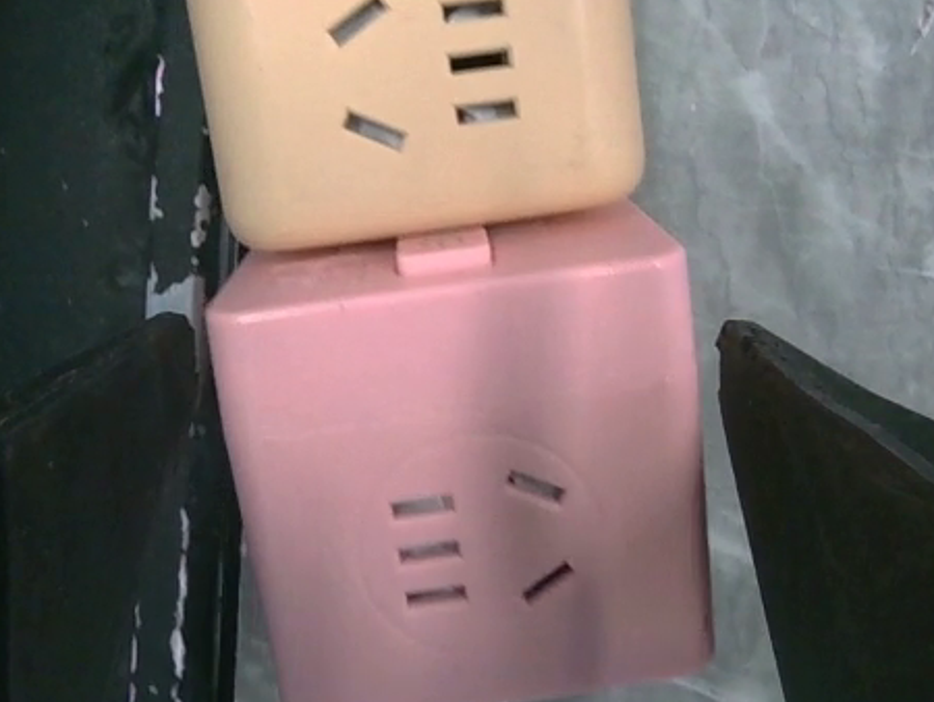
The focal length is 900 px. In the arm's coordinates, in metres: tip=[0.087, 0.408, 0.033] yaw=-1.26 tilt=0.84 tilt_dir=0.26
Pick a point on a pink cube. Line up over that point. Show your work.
Pink cube: pixel (463, 480)
Spot straight below the gripper: (452, 339)
Error right in the image ~ 0.001 m
Error up in the image ~ -0.011 m
Image right, in the arm's axes = (cos(yaw), sin(yaw)) = (cos(-1.26), sin(-1.26)) = (0.306, -0.952)
Image up, in the arm's axes = (-sin(yaw), cos(yaw)) = (0.952, 0.306)
Move = error right * image right + error up * image up = 0.001 * (0.306, -0.952) + (-0.011) * (0.952, 0.306) = (-0.010, -0.004) m
New position = tip + move = (0.087, 0.408) + (-0.010, -0.004) = (0.077, 0.404) m
Length of the move = sqrt((-0.010)**2 + (-0.004)**2) = 0.011 m
Lined up to begin with (within 0.02 m)? 0.011 < 0.02, so yes
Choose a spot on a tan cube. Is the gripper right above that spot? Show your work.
Tan cube: pixel (401, 3)
Spot straight below the gripper: (452, 339)
Error right in the image ~ -0.007 m
Error up in the image ~ 0.047 m
Image right, in the arm's axes = (cos(yaw), sin(yaw)) = (cos(-1.26), sin(-1.26)) = (0.306, -0.952)
Image up, in the arm's axes = (-sin(yaw), cos(yaw)) = (0.952, 0.306)
Move = error right * image right + error up * image up = -0.007 * (0.306, -0.952) + 0.047 * (0.952, 0.306) = (0.043, 0.021) m
New position = tip + move = (0.087, 0.408) + (0.043, 0.021) = (0.130, 0.429) m
Length of the move = sqrt(0.043**2 + 0.021**2) = 0.048 m
Lined up (within 0.02 m)? 0.048 >= 0.02, so no
